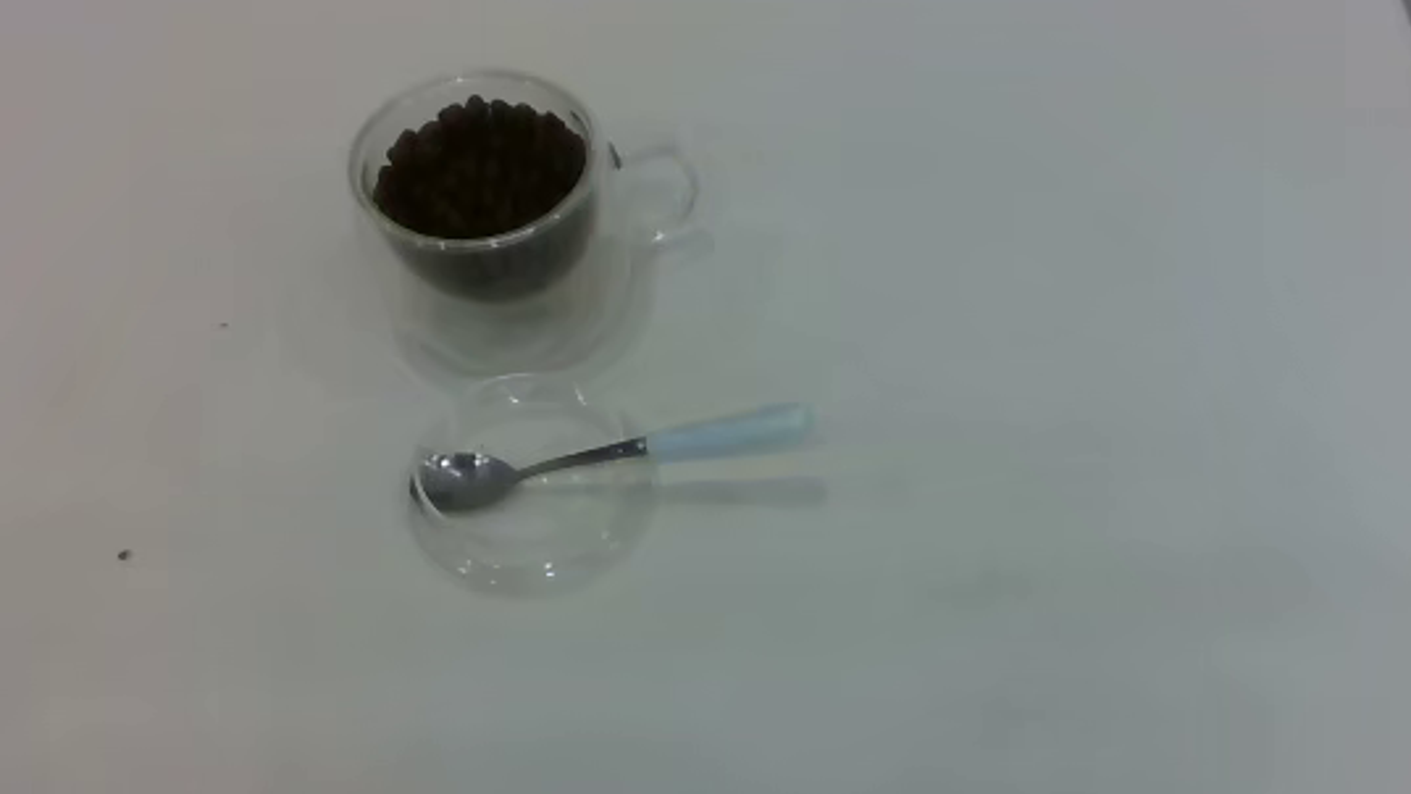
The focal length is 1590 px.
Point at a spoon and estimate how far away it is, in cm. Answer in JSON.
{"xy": [463, 479], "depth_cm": 57.0}
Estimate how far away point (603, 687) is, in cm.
52.9
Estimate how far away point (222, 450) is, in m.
0.586
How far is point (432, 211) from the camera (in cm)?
56.5
